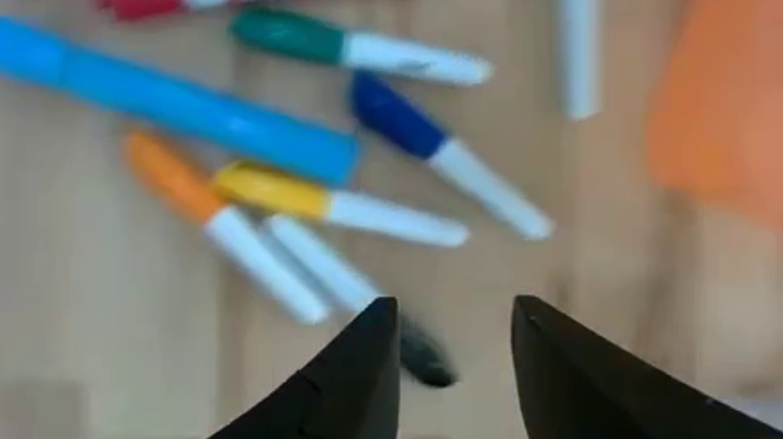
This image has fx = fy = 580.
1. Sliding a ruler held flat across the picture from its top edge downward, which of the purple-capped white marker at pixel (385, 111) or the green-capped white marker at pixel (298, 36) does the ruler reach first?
The green-capped white marker
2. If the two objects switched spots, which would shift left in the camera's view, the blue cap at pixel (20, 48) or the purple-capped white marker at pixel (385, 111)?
The purple-capped white marker
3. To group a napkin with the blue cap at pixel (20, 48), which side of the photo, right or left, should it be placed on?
Left
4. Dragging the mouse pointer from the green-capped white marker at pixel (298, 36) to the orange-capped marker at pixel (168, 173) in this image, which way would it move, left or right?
Left
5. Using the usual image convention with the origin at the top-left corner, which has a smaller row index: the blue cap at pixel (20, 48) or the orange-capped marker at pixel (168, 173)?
The blue cap
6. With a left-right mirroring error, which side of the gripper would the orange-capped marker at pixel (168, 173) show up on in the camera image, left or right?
Right
